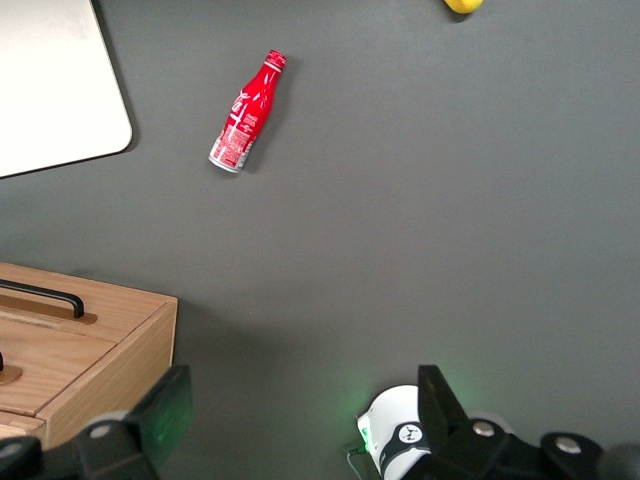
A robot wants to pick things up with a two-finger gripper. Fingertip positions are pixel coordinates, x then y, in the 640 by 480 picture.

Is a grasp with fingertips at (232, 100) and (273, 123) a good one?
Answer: Yes

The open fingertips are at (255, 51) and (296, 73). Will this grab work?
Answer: No

